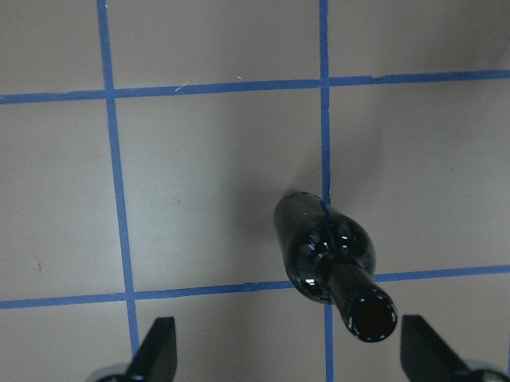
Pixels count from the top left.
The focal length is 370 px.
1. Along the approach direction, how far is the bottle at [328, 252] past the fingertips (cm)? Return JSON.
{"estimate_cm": 11.1}
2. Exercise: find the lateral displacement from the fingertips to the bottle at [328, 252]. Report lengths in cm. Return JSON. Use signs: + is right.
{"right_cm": 4.0}
